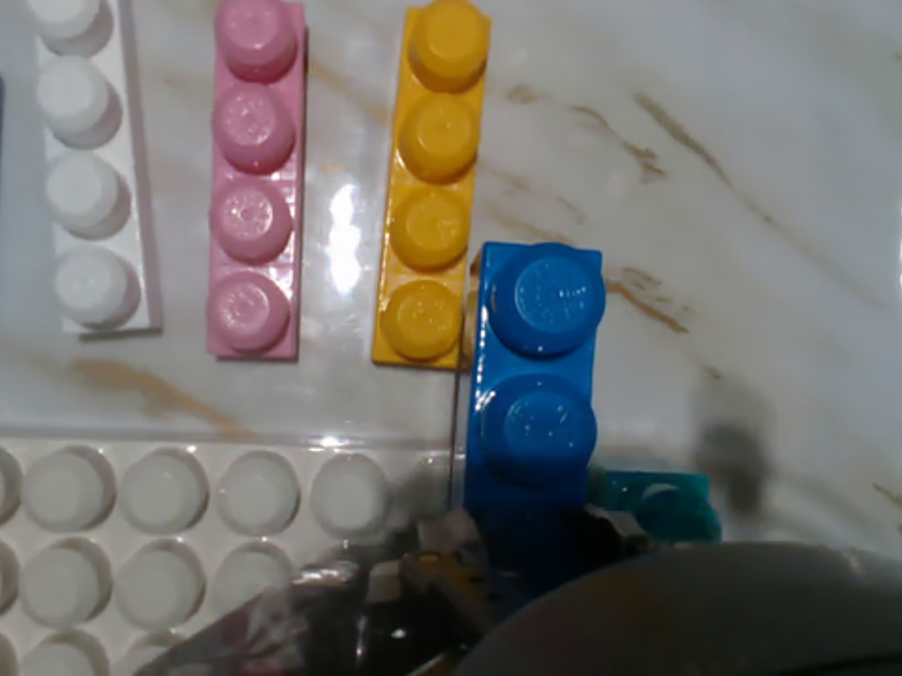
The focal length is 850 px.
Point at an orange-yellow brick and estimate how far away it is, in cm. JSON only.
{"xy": [446, 36], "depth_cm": 28.8}
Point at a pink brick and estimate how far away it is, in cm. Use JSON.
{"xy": [254, 312], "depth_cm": 28.7}
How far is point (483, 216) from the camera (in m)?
0.326
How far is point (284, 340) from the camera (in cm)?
30.4
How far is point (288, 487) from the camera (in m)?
0.288
